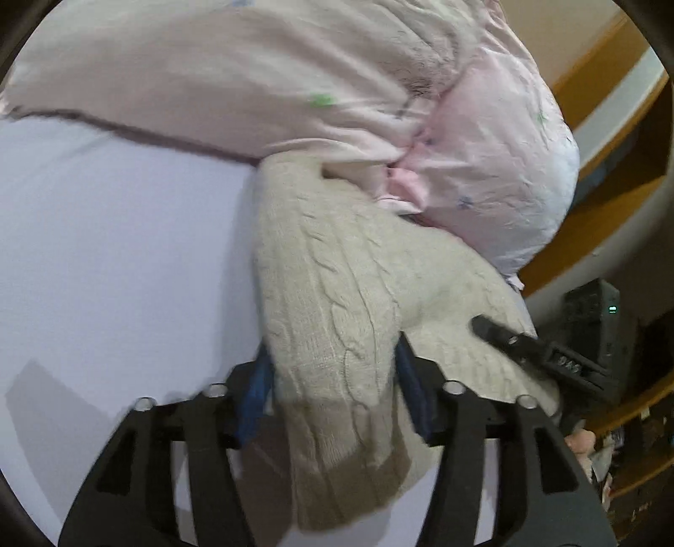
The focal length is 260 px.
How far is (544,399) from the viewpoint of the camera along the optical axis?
6.53 inches

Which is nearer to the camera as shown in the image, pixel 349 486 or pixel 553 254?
pixel 349 486

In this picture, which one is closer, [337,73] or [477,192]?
[337,73]

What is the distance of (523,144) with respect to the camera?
0.884 feet

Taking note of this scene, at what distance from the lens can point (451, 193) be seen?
0.322 m

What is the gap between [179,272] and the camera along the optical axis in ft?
0.413

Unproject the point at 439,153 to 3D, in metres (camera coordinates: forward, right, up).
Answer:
(0.306, 0.138, 0.168)

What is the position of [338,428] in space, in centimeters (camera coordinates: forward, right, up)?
(8.6, 0.0, -5.6)

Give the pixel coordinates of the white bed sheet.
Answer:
[105,253]

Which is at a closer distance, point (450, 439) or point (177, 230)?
point (450, 439)

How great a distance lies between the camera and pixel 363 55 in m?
0.168

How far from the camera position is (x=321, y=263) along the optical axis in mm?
115

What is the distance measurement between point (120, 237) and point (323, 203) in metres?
0.124

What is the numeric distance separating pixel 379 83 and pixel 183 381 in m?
0.277

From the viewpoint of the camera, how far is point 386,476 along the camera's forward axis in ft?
0.282

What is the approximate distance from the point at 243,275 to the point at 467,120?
333mm

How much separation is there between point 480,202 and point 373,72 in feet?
0.793

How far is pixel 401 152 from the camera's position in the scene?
11.01 inches

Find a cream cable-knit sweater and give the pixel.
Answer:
(337, 295)
